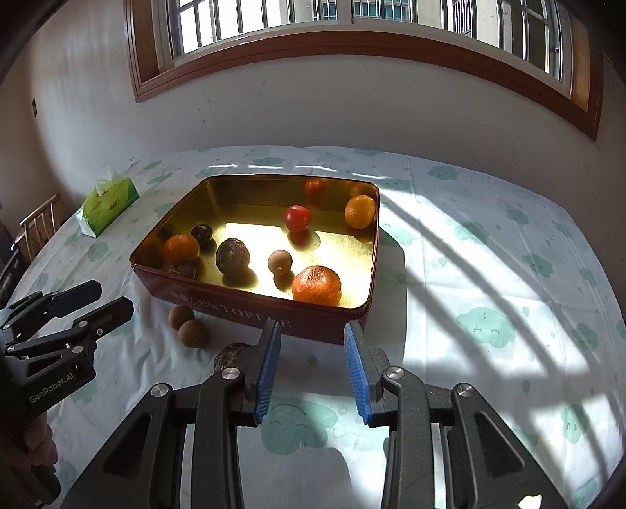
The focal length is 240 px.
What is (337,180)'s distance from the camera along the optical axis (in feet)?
0.885

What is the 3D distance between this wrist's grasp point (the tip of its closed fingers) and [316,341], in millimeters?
63

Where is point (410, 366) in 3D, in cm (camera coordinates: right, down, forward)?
(7.8, 7.8, 16.6)

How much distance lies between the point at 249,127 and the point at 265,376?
70.3 centimetres

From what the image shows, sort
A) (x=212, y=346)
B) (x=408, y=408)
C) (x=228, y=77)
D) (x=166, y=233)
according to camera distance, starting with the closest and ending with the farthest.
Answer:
(x=408, y=408) → (x=212, y=346) → (x=166, y=233) → (x=228, y=77)

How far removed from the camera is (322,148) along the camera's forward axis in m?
0.461

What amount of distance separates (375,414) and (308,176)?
26.5 centimetres

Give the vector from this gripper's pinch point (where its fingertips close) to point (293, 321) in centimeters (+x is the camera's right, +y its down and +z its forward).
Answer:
(-1.4, 0.3, 4.2)

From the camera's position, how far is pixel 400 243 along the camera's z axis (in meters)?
0.261

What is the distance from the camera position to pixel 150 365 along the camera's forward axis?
17.0 centimetres

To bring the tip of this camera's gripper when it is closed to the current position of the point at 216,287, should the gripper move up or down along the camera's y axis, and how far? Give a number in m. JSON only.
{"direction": "up", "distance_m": 0.021}

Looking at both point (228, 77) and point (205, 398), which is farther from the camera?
point (228, 77)

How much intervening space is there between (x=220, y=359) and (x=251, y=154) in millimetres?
446

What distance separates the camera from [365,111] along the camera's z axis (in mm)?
488

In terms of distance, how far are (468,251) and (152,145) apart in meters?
1.057

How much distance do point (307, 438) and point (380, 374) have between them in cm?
10.2

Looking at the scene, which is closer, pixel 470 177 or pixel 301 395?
pixel 301 395

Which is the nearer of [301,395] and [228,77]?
[301,395]

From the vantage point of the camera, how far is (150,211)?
35.5 cm

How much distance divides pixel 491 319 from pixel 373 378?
18.8 cm

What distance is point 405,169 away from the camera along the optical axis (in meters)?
0.393

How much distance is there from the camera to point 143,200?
39.0 cm

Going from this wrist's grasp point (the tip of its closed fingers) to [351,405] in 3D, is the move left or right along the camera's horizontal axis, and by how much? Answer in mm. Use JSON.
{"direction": "right", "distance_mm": 28}

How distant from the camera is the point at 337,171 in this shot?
1.288 feet

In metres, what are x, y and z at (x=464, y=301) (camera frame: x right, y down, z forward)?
(0.151, 0.035, 0.201)

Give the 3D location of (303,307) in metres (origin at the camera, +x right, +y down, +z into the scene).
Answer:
(-0.005, 0.027, 0.156)

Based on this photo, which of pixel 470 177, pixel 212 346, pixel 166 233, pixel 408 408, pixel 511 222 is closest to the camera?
pixel 408 408
